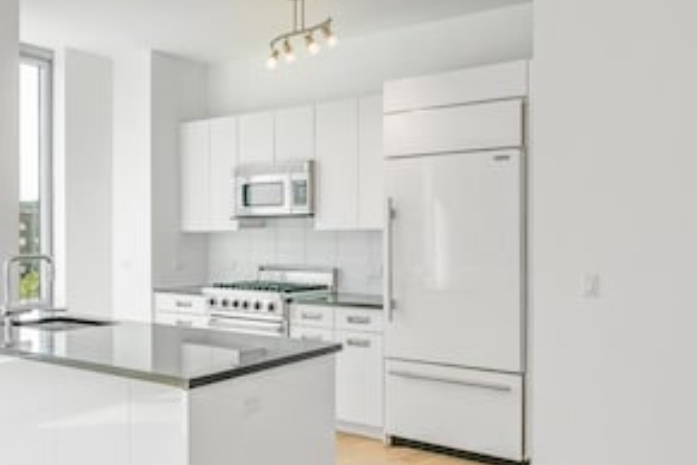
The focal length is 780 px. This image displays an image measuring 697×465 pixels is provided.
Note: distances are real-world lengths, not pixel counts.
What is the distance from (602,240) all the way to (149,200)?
3430mm

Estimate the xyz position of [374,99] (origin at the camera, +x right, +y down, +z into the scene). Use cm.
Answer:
(16, -84, 501)

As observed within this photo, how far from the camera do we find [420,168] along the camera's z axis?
14.7ft

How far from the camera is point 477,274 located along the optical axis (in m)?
4.25

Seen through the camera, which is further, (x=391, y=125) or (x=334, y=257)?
(x=334, y=257)

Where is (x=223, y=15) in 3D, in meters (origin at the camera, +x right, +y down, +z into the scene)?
(-0.80, -1.37, 4.96)

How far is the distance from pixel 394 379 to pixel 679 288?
66.9 inches

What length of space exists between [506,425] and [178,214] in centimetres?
314

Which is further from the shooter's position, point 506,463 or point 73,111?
point 73,111

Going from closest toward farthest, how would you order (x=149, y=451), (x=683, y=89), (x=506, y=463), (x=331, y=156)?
(x=149, y=451), (x=683, y=89), (x=506, y=463), (x=331, y=156)

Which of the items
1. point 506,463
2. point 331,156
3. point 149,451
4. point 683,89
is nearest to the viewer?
point 149,451

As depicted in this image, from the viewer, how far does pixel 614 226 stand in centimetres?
374

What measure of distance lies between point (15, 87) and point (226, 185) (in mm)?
1846

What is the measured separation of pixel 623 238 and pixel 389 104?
1583 millimetres

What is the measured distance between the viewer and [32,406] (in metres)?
2.95

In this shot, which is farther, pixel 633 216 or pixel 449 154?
pixel 449 154

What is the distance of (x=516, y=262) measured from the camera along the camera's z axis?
4.11 metres

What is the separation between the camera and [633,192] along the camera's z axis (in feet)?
12.1

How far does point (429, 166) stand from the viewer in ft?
14.6

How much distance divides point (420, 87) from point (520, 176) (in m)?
0.82

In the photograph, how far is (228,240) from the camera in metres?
6.28

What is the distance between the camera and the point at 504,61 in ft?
16.2

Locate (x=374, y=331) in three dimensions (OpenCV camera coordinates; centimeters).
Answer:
(15, 60, 474)
